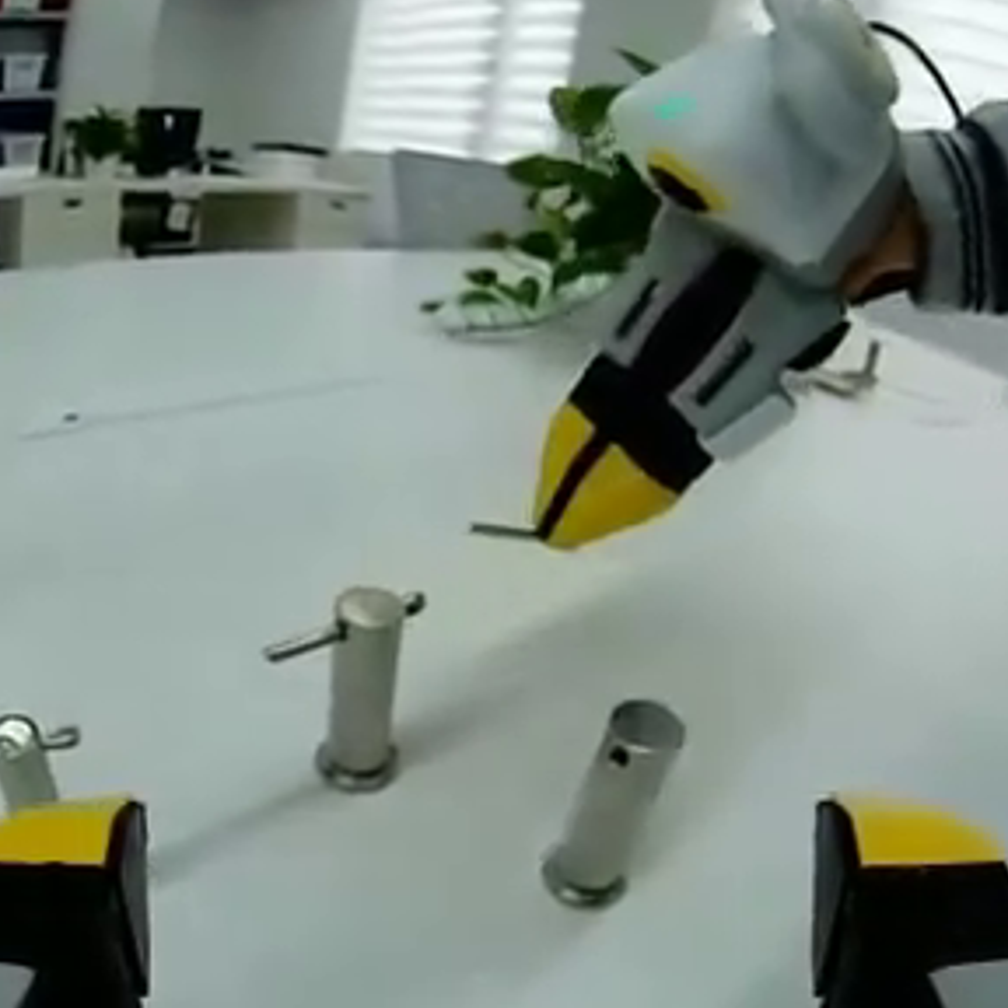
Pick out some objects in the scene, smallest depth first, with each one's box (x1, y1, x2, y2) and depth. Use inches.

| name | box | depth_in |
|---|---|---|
| silver metal cylinder | [542, 700, 686, 910] | 6.5 |
| silver metal cylinder | [315, 588, 424, 791] | 8.4 |
| green potted plant | [424, 84, 658, 332] | 31.5 |
| white storage bin | [4, 52, 49, 94] | 138.8 |

